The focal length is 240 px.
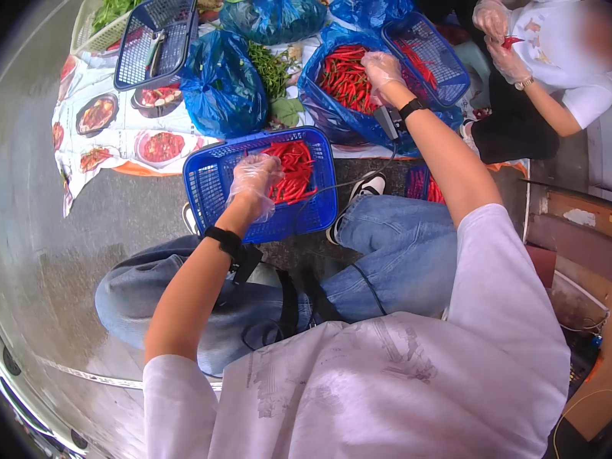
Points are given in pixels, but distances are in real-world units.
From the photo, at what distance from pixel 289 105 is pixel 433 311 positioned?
0.663 meters

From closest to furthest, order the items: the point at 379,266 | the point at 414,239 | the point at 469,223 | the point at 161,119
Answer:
the point at 469,223
the point at 414,239
the point at 379,266
the point at 161,119

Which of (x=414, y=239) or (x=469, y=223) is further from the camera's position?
(x=414, y=239)

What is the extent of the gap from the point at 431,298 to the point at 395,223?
17.7 cm

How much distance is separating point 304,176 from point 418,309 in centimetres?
42.8

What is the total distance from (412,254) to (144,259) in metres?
0.499

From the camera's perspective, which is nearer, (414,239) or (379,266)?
(414,239)

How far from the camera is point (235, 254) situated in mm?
355

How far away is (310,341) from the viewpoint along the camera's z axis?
0.976 feet

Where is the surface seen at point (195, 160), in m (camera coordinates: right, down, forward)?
(-0.258, -0.160, 0.491)

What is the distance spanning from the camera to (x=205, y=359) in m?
0.336

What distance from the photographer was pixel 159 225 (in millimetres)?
681

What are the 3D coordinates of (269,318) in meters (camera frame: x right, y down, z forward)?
(-0.069, 0.164, 0.411)

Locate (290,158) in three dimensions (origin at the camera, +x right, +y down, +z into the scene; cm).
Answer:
(-4.1, -17.9, 58.0)

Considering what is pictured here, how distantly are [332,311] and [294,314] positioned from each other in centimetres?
7.9

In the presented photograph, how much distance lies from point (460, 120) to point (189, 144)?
3.134 ft

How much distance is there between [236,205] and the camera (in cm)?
37.3

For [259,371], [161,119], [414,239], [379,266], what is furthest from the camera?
[161,119]

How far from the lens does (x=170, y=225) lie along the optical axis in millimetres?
686

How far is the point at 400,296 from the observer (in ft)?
1.269

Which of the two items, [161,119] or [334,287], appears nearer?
[334,287]

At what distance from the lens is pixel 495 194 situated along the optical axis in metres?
0.233

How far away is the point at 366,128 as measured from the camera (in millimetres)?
589
